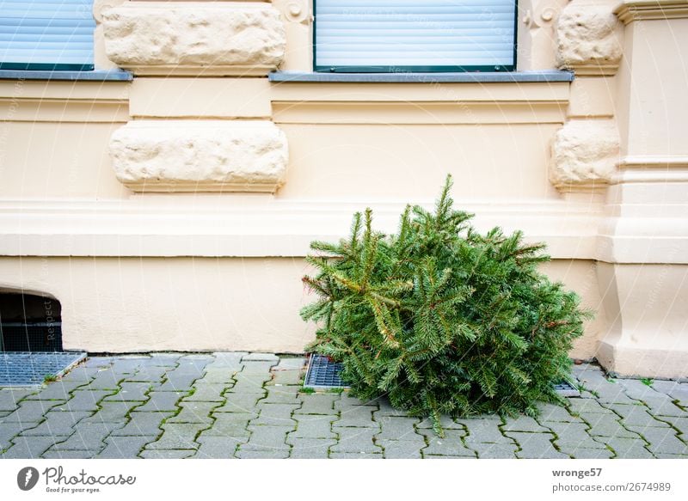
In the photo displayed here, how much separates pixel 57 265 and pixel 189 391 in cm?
137

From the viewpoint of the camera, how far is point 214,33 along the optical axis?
4.09 m

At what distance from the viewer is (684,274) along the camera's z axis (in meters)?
3.85

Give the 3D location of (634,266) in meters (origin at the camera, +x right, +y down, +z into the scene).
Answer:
(1.76, 0.10, 3.89)

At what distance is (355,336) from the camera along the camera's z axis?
3.34 m

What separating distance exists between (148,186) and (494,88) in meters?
2.36

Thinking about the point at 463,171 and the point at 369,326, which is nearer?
the point at 369,326

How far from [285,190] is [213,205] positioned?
1.60 ft

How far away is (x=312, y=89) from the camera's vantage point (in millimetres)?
4227

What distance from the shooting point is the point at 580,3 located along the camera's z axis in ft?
13.3

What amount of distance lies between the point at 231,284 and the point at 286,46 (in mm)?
1613

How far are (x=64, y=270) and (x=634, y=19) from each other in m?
3.93

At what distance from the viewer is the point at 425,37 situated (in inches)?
173

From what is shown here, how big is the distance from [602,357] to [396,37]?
8.23 feet

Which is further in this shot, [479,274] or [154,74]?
[154,74]

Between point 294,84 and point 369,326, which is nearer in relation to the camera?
point 369,326

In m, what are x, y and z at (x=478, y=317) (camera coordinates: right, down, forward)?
(0.68, 0.34, 3.26)

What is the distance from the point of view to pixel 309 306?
3.61 metres

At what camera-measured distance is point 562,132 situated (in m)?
4.15

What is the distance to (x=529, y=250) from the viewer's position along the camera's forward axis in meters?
3.45

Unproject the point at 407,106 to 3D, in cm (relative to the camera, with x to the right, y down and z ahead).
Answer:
(42, -96, 426)
